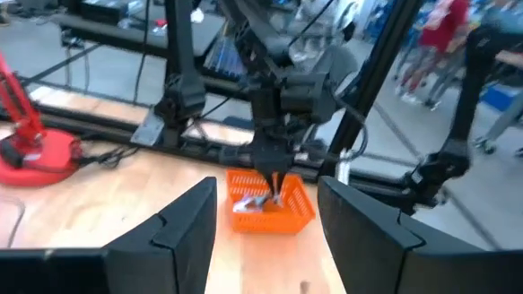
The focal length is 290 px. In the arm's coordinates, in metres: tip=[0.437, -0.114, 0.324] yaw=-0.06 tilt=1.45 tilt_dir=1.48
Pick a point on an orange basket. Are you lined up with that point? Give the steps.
Orange basket: at (285, 219)
Spot straight below the gripper: below the picture
Error right in the picture ≈ 0.135 m
Error up in the picture ≈ 0.286 m
Picture right, in the arm's axes = (cos(yaw), sin(yaw)) = (cos(-0.06), sin(-0.06)) = (0.998, -0.060)
Picture up, in the arm's axes = (-sin(yaw), cos(yaw)) = (0.060, 0.998)
Move = error right × picture right + error up × picture up = 0.135 × (0.998, -0.060) + 0.286 × (0.060, 0.998) = (0.152, 0.277) m
New position = tip + move = (0.437, -0.114) + (0.152, 0.277) = (0.589, 0.163) m
Distance to move = √(0.152² + 0.277²) = 0.316 m
Lined up (within 0.02 m)? 0.316 ≥ 0.02, so no
